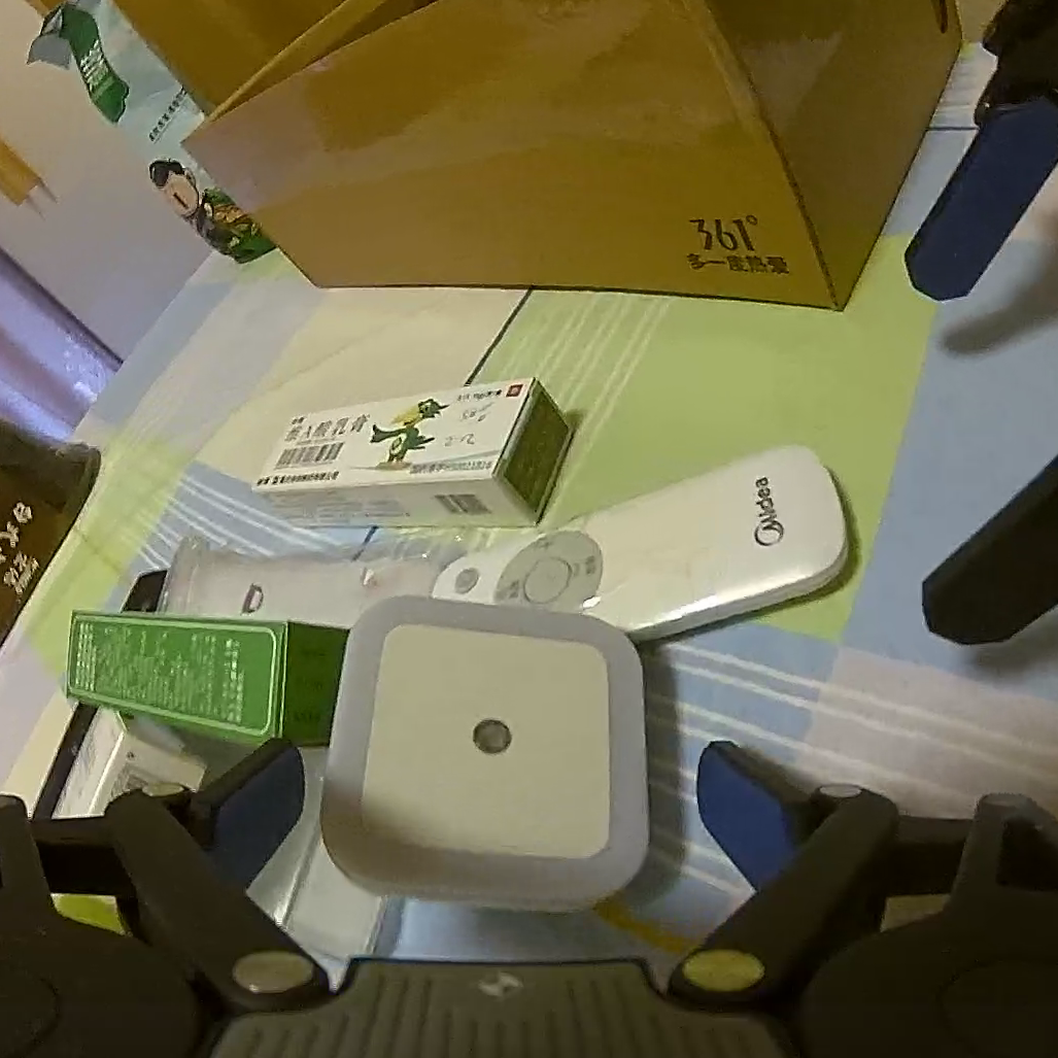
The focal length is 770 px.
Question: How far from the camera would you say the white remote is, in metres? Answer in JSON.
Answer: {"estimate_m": 0.174}

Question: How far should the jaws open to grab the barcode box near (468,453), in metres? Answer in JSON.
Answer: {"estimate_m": 0.045}

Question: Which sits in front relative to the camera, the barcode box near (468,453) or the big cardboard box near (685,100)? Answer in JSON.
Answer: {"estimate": "big cardboard box"}

